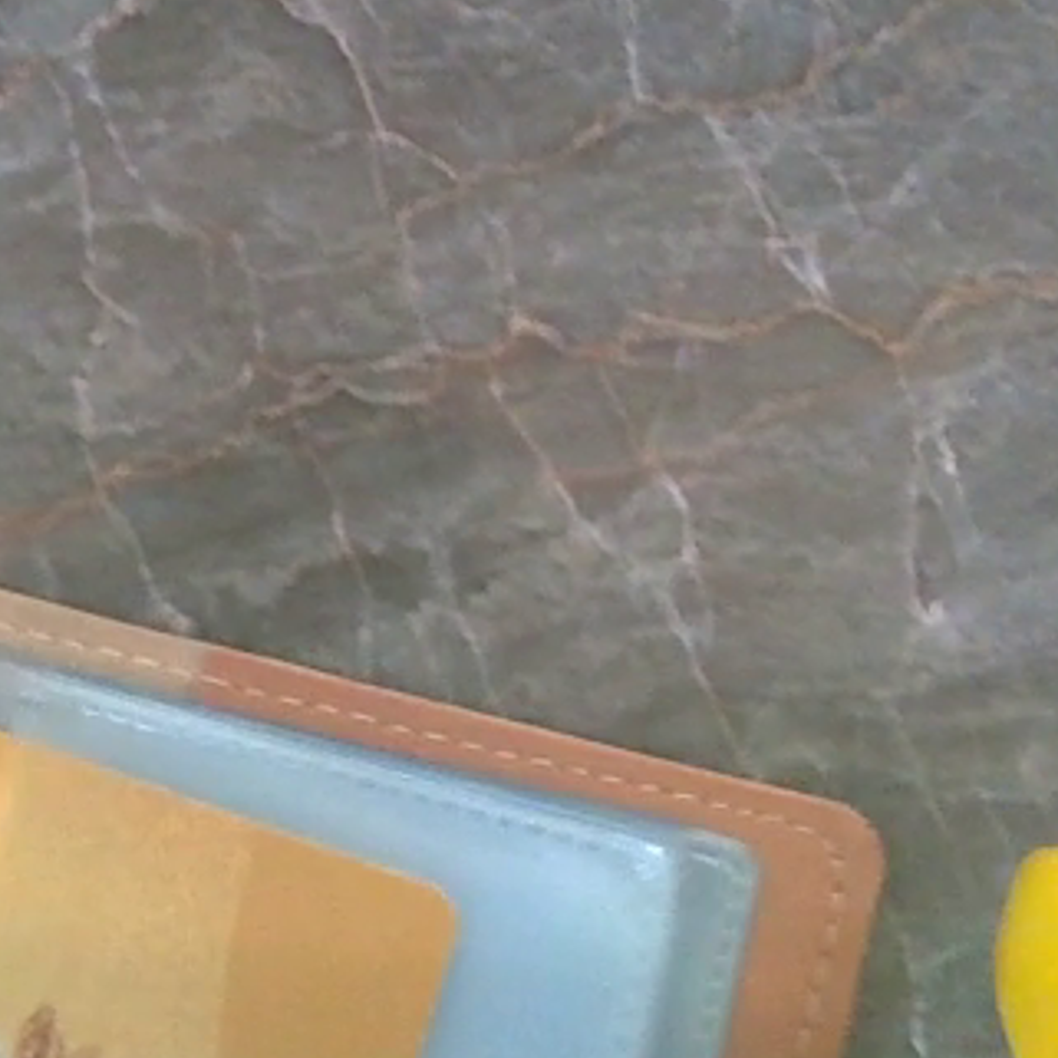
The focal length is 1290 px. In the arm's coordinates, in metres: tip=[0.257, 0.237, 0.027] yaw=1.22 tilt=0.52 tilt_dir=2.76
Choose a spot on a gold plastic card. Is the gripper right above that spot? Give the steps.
Gold plastic card: pixel (84, 973)
Going straight down, the gripper lands at: (378, 888)
Error right in the picture: about -0.022 m
Error up in the picture: about -0.006 m
Picture right, in the arm's axes = (cos(yaw), sin(yaw)) = (cos(1.22), sin(1.22)) = (0.344, 0.939)
Picture up, in the arm's axes = (-sin(yaw), cos(yaw)) = (-0.939, 0.344)
Move = error right * picture right + error up * picture up = -0.022 * (0.344, 0.939) + (-0.006) * (-0.939, 0.344) = (-0.002, -0.023) m
Target = tip + move = (0.257, 0.237) + (-0.002, -0.023) = (0.255, 0.214) m
Length of the move = sqrt((-0.002)^2 + (-0.023)^2) = 0.023 m
Lined up (within 0.02 m)? 0.023 >= 0.02, so no
